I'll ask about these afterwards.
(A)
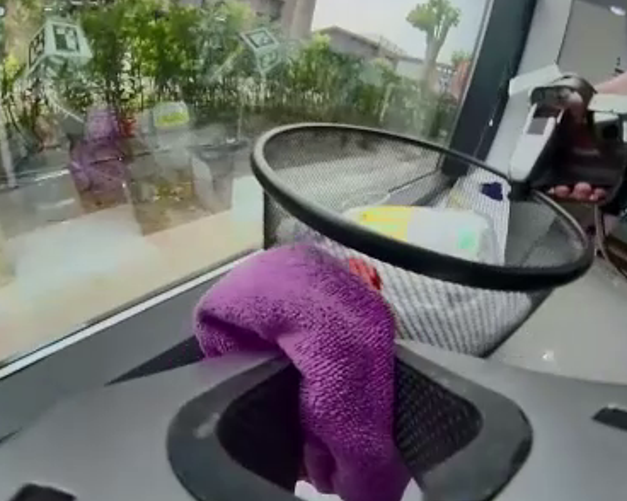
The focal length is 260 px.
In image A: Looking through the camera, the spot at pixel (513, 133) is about 129 centimetres away.
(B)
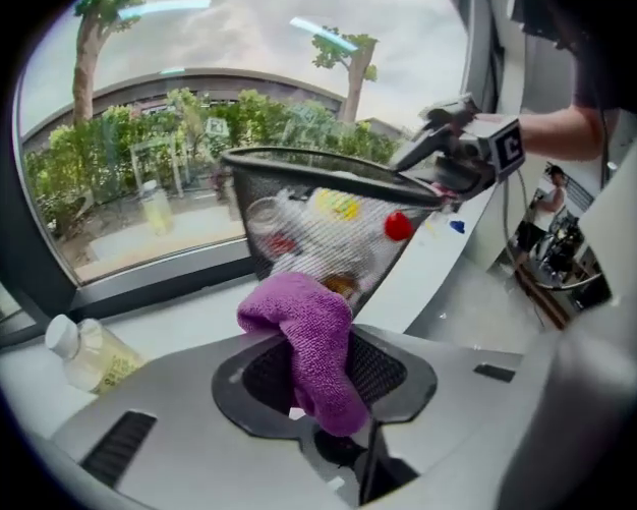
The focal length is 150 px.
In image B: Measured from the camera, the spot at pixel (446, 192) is 17 centimetres away.
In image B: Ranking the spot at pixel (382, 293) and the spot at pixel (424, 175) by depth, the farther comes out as the spot at pixel (382, 293).
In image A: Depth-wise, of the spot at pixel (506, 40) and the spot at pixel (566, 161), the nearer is the spot at pixel (566, 161).
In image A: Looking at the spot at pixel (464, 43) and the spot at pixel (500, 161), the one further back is the spot at pixel (500, 161).
